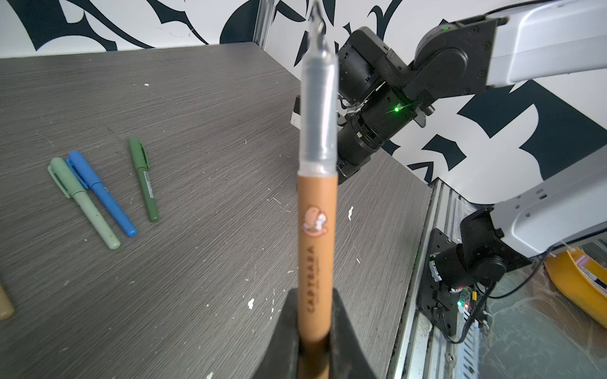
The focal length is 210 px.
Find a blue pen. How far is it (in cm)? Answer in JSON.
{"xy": [79, 166], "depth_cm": 26.7}
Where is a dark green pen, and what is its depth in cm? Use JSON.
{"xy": [137, 150], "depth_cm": 31.1}
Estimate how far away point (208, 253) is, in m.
0.278
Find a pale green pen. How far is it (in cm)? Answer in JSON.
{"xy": [60, 171], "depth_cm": 25.6}
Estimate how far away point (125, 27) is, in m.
0.447
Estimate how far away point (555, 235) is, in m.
0.269
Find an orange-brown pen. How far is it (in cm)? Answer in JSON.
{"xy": [315, 212], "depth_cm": 5.9}
